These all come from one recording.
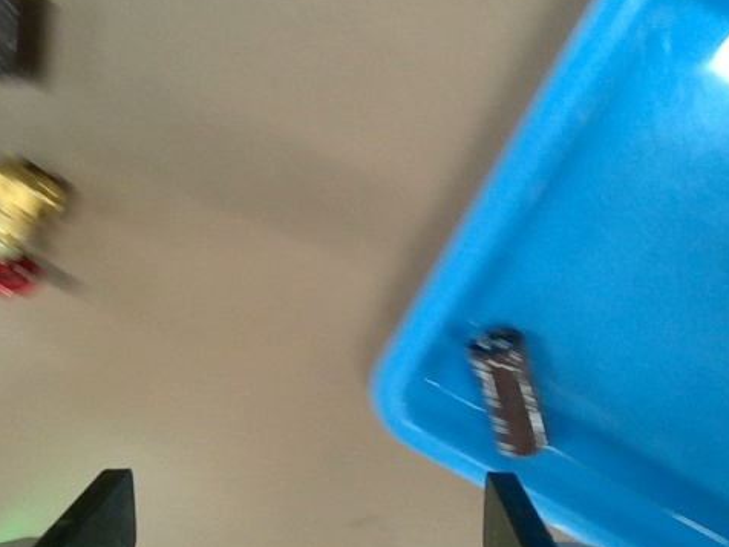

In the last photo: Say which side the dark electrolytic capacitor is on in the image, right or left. Right.
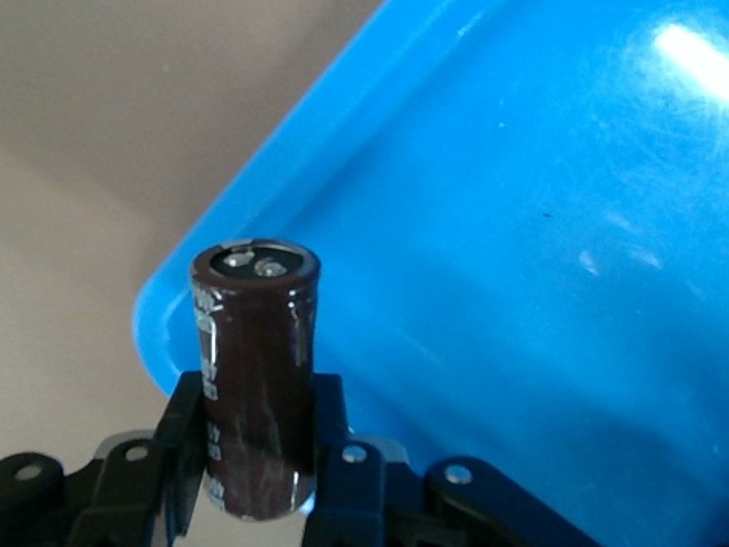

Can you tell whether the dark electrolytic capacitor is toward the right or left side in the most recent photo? Left.
